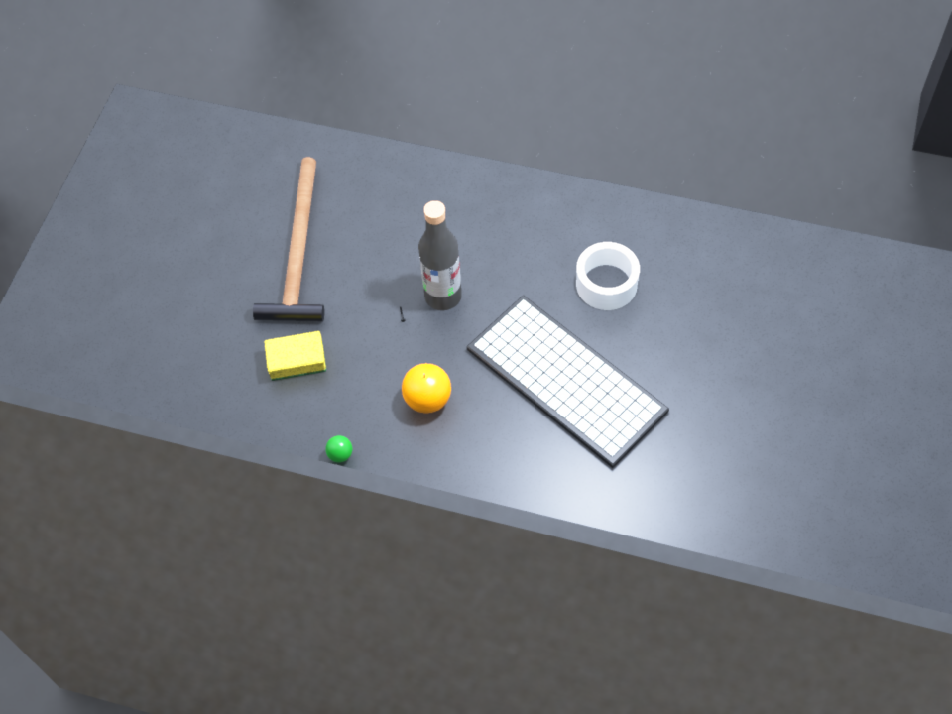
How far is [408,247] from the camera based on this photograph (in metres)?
2.251

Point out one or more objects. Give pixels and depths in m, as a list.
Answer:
- hammer (296, 260): 2.215 m

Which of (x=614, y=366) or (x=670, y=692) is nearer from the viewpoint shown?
(x=670, y=692)

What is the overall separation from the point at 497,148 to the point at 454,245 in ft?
4.771

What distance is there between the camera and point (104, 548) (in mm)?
1888

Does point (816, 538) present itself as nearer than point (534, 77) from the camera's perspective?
Yes

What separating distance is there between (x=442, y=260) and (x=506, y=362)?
0.618 feet

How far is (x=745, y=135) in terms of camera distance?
3470 millimetres

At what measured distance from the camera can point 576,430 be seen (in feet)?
6.749

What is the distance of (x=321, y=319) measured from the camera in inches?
85.42

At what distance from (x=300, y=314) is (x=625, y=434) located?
544mm

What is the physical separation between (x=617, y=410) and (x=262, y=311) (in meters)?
0.579

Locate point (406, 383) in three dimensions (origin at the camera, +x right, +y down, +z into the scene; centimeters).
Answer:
(-10.5, 3.9, 205.8)

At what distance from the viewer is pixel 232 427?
2095 mm

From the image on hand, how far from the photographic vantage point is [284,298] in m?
2.183

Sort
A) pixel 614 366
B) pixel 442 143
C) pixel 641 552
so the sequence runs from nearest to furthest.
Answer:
pixel 641 552 < pixel 614 366 < pixel 442 143

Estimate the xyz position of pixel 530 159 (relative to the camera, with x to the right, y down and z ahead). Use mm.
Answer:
(136, -498, 3456)

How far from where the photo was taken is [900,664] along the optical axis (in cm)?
145.2
